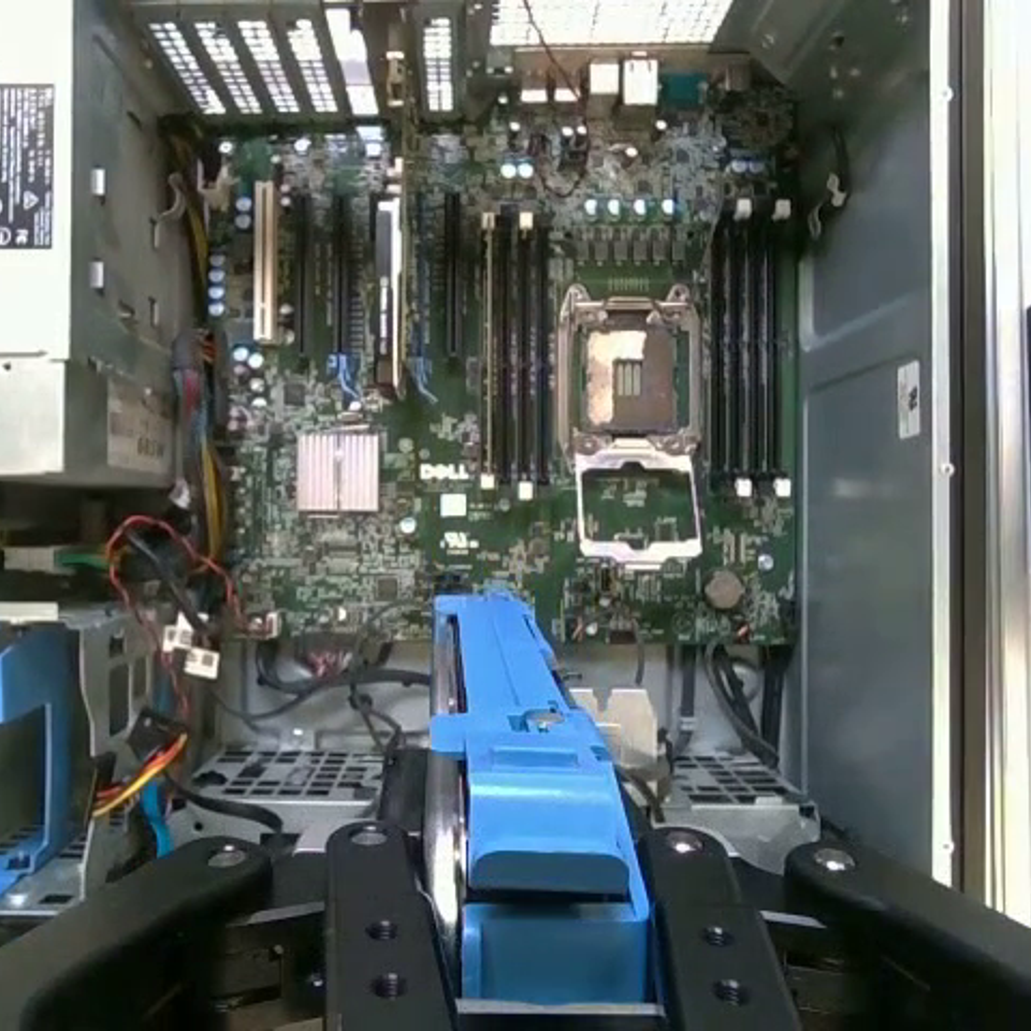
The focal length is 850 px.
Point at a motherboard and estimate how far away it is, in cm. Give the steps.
Position in the image: (505, 338)
Endpoints: (222, 365), (795, 365)
Size in pixels = 795 - 222 = 573 px
True size ≈ 31.6 cm
Depth = focal length · true size / size in pixels = 850 · 31.6 / 573 = 46.9 cm
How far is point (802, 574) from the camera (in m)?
0.47
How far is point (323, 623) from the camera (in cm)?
46.8
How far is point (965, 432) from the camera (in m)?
0.33
